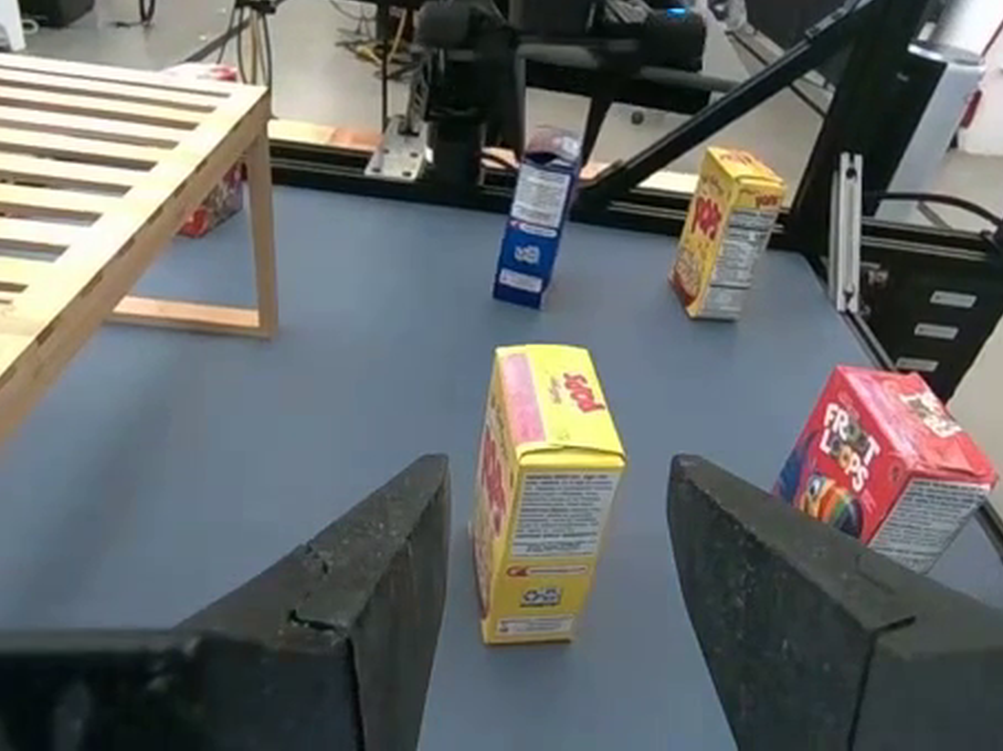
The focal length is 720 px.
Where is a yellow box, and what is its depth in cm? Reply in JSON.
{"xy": [542, 487], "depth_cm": 26.9}
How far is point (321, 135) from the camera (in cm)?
78.7
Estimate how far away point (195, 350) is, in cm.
47.9
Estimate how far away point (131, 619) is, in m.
0.322
